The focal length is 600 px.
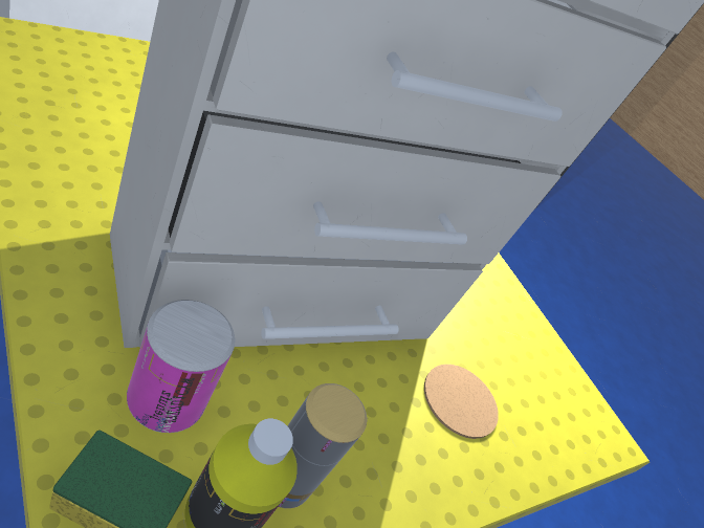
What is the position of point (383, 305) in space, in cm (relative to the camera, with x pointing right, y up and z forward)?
(3.5, -4.6, 67.3)

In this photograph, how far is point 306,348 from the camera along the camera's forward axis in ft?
2.263

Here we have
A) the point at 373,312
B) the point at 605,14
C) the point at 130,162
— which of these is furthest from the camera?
the point at 373,312

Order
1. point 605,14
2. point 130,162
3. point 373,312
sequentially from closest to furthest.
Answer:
point 605,14 → point 130,162 → point 373,312

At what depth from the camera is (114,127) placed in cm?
81.6

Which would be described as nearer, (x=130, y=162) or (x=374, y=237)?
(x=374, y=237)

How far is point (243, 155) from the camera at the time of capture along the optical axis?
44.6 cm

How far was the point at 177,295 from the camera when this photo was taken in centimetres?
54.2

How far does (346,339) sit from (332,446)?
0.239m

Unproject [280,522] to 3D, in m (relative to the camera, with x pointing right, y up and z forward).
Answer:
(-0.064, -0.231, 0.539)

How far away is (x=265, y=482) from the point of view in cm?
44.1

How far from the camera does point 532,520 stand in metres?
1.422

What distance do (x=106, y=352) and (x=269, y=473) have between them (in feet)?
0.778

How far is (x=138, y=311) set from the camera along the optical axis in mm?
559

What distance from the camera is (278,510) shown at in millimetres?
546

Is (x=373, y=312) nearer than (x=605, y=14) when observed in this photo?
No

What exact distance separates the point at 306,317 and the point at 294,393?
8.1 cm

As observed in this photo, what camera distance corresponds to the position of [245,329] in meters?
0.619

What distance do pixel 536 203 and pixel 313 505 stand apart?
0.369 m

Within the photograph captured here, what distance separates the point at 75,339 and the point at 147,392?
11.7cm

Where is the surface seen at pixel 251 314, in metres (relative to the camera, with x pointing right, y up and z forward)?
(-0.100, -0.051, 0.603)

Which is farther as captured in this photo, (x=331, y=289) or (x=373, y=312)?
(x=373, y=312)

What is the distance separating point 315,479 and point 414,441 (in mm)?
182
